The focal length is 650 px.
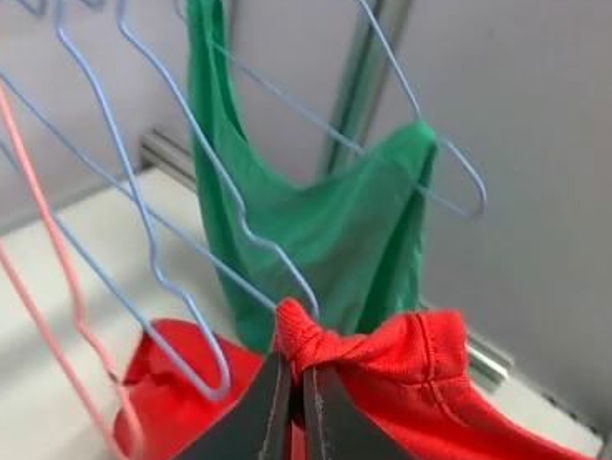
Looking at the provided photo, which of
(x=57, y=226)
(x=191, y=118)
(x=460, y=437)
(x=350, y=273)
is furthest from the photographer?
(x=57, y=226)

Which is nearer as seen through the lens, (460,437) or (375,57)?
(460,437)

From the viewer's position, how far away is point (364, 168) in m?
0.523

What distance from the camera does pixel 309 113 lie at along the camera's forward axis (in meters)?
0.918

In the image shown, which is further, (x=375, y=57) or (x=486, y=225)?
(x=486, y=225)

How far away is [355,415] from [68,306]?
27.73 inches

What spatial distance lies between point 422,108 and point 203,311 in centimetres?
35.8

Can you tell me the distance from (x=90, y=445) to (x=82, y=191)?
0.397 m

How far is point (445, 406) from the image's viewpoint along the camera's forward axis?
17.0 centimetres

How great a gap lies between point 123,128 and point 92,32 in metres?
0.161

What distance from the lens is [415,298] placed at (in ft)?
1.882

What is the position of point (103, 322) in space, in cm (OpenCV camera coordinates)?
(-23.1, 10.6, 73.7)

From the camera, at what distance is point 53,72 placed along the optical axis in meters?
0.776

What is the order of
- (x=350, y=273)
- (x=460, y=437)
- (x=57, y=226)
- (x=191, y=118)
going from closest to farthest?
(x=460, y=437) < (x=350, y=273) < (x=191, y=118) < (x=57, y=226)

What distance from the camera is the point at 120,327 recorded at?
2.411 feet

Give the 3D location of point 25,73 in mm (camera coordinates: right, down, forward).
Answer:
(-315, -174, 745)

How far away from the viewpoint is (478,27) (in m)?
0.715

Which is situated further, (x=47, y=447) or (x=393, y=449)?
(x=47, y=447)

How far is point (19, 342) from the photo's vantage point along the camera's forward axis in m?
0.691

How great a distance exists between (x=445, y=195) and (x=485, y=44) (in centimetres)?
19.4

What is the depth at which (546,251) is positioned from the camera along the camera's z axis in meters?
0.771

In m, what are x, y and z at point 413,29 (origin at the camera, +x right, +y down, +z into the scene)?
(0.122, -0.226, 0.761)

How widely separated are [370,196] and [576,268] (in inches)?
14.24
